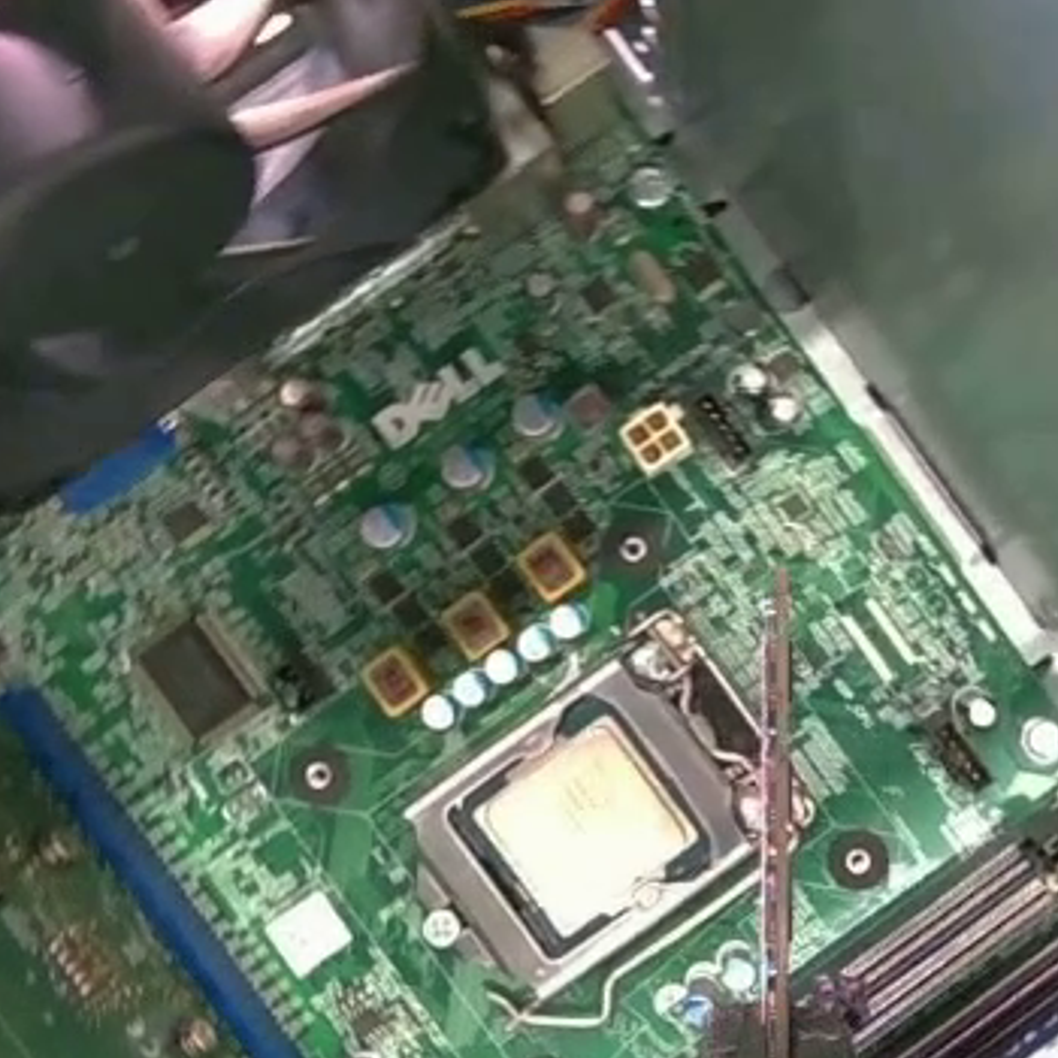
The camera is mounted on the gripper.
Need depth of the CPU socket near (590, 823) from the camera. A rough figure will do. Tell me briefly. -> Roughly 228 mm from the viewpoint.
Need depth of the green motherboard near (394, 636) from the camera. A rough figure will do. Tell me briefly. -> Roughly 234 mm from the viewpoint.
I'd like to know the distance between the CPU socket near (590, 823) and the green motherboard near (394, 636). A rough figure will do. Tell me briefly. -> 53 mm or so.
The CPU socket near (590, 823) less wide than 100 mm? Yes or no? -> yes
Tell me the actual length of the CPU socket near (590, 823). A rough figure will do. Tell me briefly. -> Estimated 66 mm.
